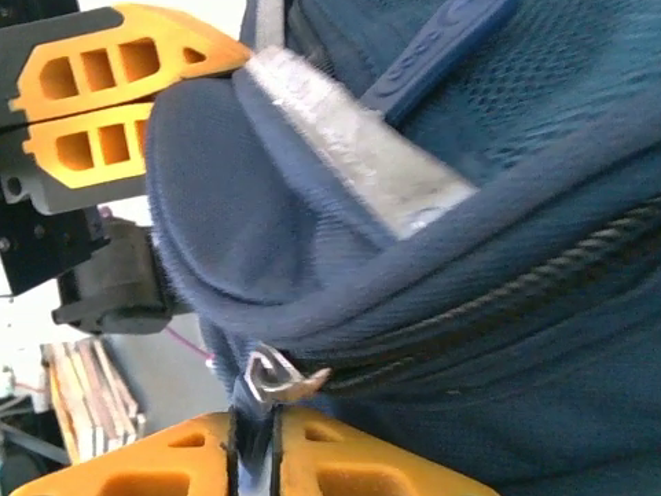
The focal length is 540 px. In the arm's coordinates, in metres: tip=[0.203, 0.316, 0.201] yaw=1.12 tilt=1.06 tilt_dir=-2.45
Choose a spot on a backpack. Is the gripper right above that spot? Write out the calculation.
Backpack: at (477, 256)
Going straight down, the gripper lands at: (263, 445)
Offset right in the picture ≈ 0.030 m
Offset up in the picture ≈ 0.036 m
Picture right, in the arm's axes = (cos(yaw), sin(yaw)) = (cos(1.12), sin(1.12)) = (0.436, 0.900)
Picture up, in the arm's axes = (-sin(yaw), cos(yaw)) = (-0.900, 0.436)
Move = offset right · picture right + offset up · picture up = 0.030 · (0.436, 0.900) + 0.036 · (-0.900, 0.436) = (-0.019, 0.043) m
New position = tip + move = (0.203, 0.316) + (-0.019, 0.043) = (0.184, 0.359) m
Distance to move = √((-0.019)² + 0.043²) = 0.047 m
Lined up (within 0.02 m)? 0.047 ≥ 0.02, so no
